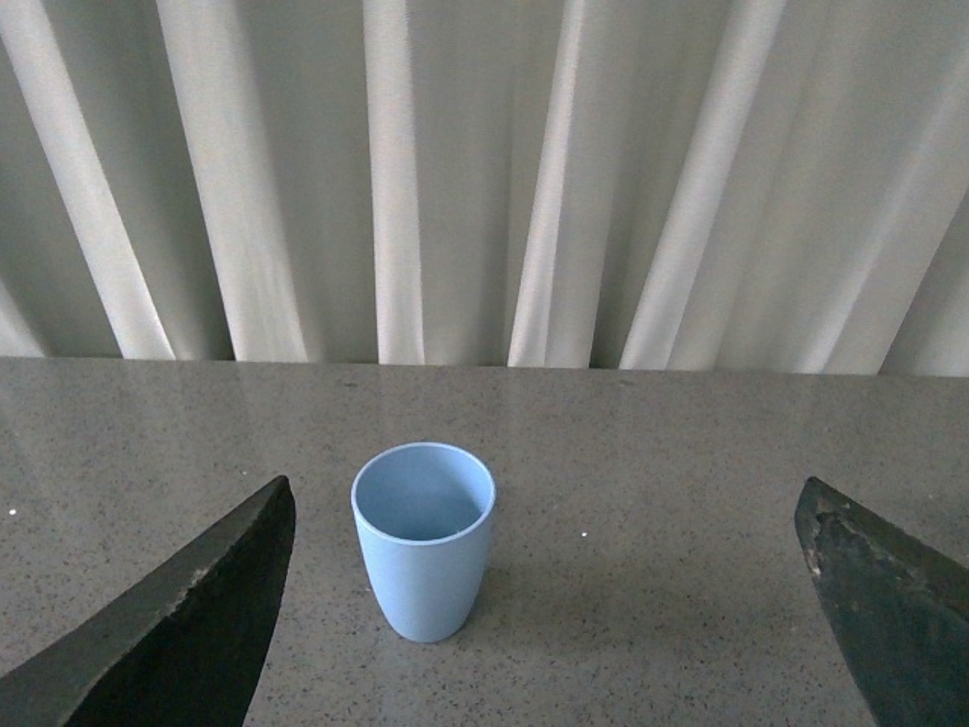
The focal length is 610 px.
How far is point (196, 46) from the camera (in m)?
0.45
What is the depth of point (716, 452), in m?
0.53
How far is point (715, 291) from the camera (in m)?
0.59
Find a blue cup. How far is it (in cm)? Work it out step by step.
Pixel: (421, 499)
Endpoints: (423, 443), (423, 641)
Apparent span = 641 - 443 = 198 px
True span ≈ 11.8 cm
Distance = focal length * true span / apparent span = 610 * 11.8 / 198 = 36.4 cm
